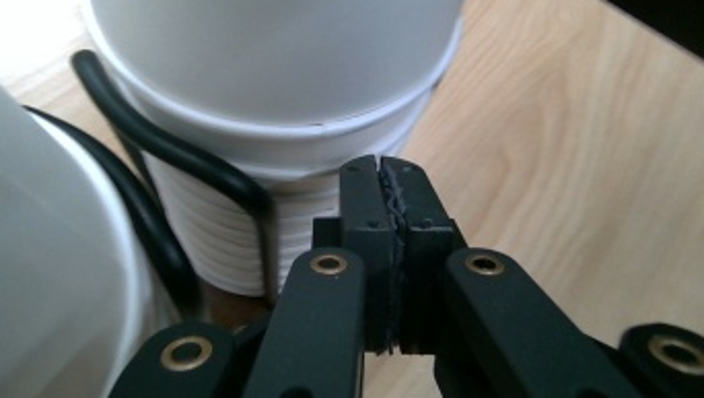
estimated 3D distance, the surface at column 258, row 376 to the surface at column 272, row 13: 55 mm.
the surface at column 272, row 13 rearward offset from the surface at column 258, row 376: 21 mm.
dist the surface at column 223, row 213 to the surface at column 552, row 73: 285 mm.
the surface at column 367, row 254 camera range: 80 mm.
the surface at column 108, row 110 to the surface at column 659, row 213 dist: 310 mm.
the surface at column 108, row 110 vs the surface at column 659, row 213 nearer: The surface at column 108, row 110.
the surface at column 552, row 73 depth: 324 mm.
